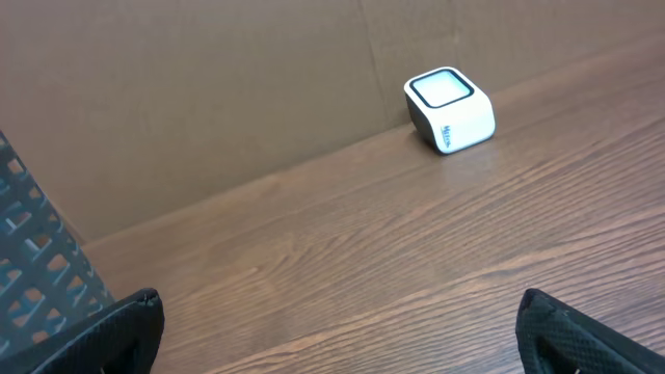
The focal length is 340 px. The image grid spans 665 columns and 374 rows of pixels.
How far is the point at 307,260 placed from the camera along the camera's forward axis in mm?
390

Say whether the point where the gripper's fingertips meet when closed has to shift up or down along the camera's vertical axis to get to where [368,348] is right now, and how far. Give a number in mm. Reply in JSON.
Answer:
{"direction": "down", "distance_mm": 96}

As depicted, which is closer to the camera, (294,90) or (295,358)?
(295,358)

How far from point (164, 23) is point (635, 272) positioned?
2.128 feet

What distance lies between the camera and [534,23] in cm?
58.7

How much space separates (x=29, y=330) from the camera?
0.21 meters

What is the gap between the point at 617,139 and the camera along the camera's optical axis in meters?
0.39

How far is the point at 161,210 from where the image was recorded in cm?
67.2

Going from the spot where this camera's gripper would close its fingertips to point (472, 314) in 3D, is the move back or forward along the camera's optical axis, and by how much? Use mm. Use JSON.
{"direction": "forward", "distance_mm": 172}

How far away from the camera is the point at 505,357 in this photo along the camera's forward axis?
23.2cm

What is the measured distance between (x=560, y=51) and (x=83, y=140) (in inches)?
34.62

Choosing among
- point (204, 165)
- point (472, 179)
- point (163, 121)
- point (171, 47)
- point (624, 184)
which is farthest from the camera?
point (204, 165)

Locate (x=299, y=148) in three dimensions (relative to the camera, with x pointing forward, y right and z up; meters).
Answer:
(0.641, -0.065, 0.076)

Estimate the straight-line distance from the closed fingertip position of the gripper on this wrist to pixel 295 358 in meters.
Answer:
0.22

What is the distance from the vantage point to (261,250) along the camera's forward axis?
434mm

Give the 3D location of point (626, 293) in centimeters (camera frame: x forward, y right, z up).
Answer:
(24.1, 21.1, -7.6)

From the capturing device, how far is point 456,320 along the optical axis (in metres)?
0.27

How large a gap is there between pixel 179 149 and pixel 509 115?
56.9 centimetres

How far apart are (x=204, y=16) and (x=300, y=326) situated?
48.3cm

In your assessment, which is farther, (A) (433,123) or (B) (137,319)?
(A) (433,123)

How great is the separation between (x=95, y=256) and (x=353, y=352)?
536mm

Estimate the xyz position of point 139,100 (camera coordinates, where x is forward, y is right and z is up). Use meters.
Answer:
(0.573, -0.332, 0.150)

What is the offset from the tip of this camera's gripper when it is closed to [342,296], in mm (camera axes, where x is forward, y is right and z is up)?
(231, 9, -71)

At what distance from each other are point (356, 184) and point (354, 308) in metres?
0.22

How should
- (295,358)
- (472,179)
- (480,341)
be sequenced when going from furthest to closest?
(472,179) → (295,358) → (480,341)

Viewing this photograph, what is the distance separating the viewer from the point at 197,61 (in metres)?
0.56
